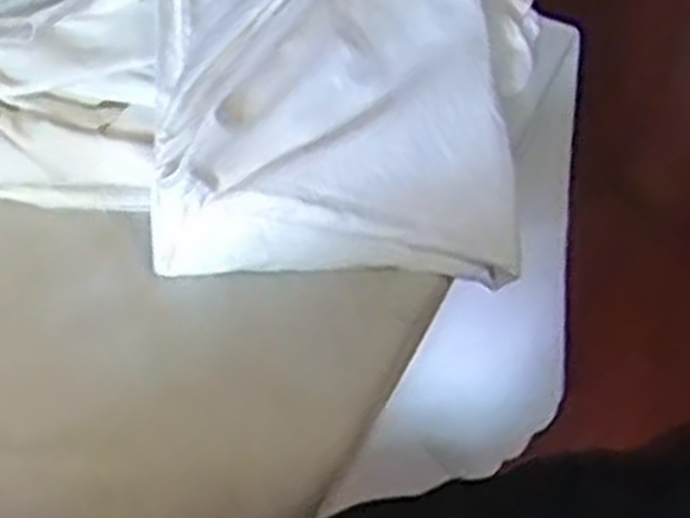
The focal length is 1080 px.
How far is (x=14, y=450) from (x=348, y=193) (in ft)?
0.659

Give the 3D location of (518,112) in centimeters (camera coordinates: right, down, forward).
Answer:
(10.5, -8.9, 67.0)

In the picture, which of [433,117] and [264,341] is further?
[433,117]

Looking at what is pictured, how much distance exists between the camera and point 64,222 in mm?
534

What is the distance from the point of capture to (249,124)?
0.517 meters

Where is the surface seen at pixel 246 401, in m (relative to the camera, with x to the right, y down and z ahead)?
(-0.043, 0.062, 0.473)

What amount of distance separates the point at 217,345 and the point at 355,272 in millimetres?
85

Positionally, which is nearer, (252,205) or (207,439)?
(207,439)

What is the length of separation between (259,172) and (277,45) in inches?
2.78

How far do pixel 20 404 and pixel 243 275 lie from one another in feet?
0.408

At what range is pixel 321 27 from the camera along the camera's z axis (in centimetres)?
56.8

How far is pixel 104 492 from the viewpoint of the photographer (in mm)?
428

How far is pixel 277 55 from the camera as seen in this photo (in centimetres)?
54.0

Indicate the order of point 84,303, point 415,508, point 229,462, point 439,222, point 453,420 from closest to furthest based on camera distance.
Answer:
point 415,508, point 229,462, point 84,303, point 439,222, point 453,420

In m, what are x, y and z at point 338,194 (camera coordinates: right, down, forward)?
(-0.003, -0.031, 0.531)

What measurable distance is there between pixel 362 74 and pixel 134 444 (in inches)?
9.28

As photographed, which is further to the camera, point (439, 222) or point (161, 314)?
point (439, 222)

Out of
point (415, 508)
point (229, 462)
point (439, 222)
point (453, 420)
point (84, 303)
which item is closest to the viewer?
point (415, 508)

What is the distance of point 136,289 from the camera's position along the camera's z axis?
50.5 cm

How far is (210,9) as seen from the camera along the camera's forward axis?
551 mm

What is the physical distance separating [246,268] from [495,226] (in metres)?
0.132

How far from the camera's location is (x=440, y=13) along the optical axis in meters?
0.618

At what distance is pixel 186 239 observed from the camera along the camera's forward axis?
514mm
